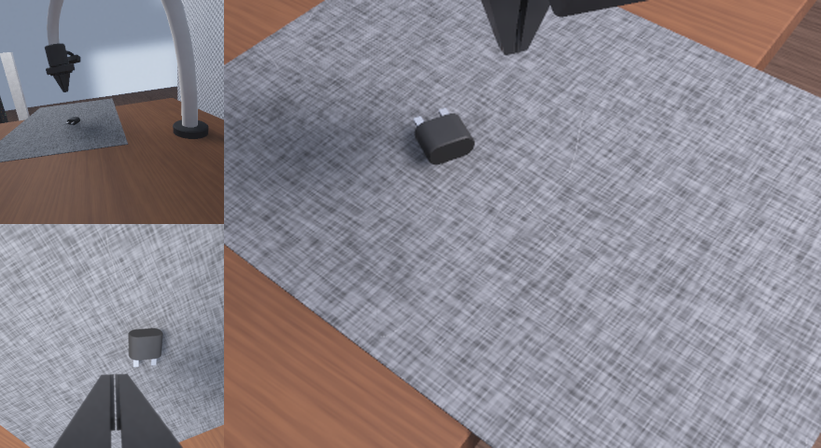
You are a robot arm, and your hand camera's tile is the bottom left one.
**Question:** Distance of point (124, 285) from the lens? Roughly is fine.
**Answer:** Its depth is about 22 centimeters.

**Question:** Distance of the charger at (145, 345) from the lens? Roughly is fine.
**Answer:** Its depth is about 24 centimeters.

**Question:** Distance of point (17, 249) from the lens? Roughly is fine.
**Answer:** Its depth is about 20 centimeters.

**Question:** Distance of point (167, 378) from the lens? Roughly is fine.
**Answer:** Its depth is about 29 centimeters.

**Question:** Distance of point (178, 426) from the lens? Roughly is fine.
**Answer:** Its depth is about 35 centimeters.

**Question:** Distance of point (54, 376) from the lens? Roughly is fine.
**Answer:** Its depth is about 28 centimeters.

